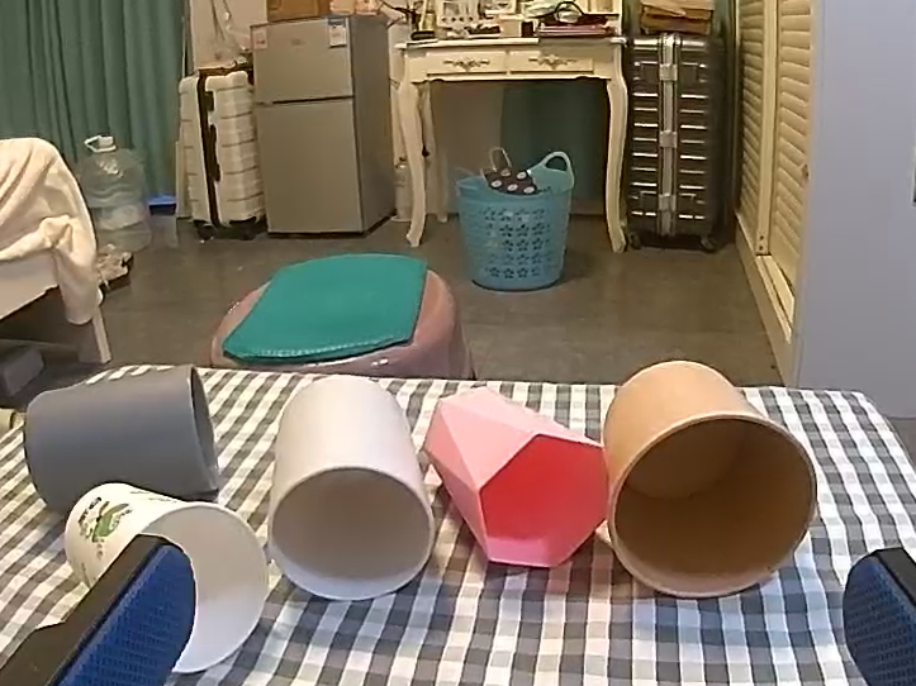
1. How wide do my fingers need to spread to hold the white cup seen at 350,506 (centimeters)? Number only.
6.5
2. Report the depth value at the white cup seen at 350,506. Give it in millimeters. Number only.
328
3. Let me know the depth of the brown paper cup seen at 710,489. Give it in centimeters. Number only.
36.9
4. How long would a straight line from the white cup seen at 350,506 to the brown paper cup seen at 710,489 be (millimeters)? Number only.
171
